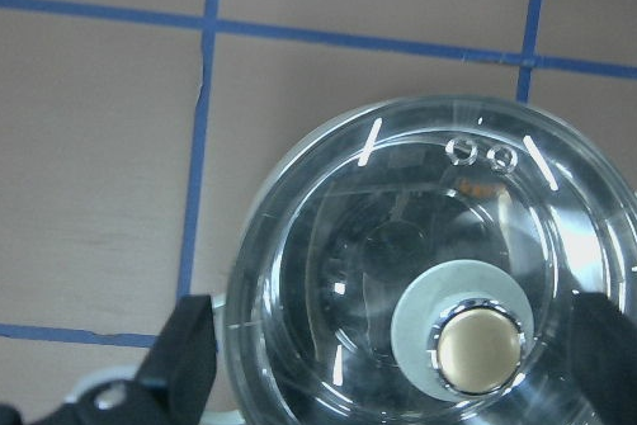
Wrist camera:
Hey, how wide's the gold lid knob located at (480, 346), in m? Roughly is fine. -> about 0.04 m
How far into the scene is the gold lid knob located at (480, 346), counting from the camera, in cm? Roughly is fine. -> about 26 cm
